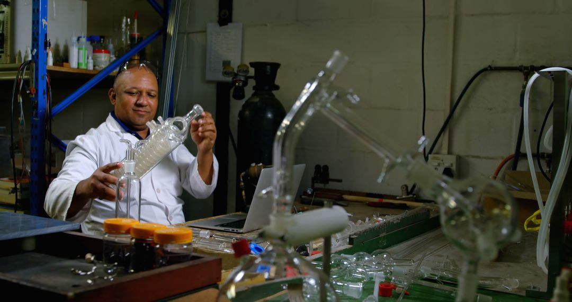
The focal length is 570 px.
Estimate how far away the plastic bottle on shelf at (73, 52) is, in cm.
292.4
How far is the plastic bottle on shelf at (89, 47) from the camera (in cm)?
306.1
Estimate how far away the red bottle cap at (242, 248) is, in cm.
108.8
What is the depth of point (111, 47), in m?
3.254
